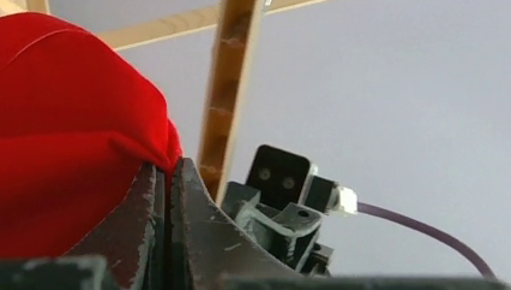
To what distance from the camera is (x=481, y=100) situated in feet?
2.53

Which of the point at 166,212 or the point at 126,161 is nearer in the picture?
the point at 166,212

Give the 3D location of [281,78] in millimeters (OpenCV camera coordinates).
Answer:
(33, -93, 736)

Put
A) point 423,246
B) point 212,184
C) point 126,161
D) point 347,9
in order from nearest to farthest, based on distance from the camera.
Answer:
point 126,161, point 212,184, point 347,9, point 423,246

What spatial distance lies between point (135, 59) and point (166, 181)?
0.62 meters

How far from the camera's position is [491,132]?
0.78 m

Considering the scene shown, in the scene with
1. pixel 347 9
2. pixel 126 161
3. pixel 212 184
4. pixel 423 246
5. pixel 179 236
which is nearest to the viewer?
pixel 179 236

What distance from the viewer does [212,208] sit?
4.12 inches

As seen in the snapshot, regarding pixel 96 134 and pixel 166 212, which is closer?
pixel 166 212

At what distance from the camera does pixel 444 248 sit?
2.614 ft

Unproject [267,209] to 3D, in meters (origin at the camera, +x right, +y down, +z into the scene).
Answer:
(0.006, 0.042, 0.350)

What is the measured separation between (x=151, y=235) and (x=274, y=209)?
0.898ft

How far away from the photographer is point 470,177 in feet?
2.58

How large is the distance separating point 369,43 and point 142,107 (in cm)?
64.4

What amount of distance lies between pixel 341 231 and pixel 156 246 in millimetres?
708

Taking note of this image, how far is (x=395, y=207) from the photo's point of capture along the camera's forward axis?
78.2 cm

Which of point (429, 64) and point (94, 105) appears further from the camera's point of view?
point (429, 64)

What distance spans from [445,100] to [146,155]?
69.8cm

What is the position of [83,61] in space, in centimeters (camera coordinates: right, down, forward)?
(-5.1, -2.5, 14.8)

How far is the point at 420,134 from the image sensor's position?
770mm

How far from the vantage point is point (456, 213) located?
0.79m

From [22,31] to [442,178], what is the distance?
0.71m

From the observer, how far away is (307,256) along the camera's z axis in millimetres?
322
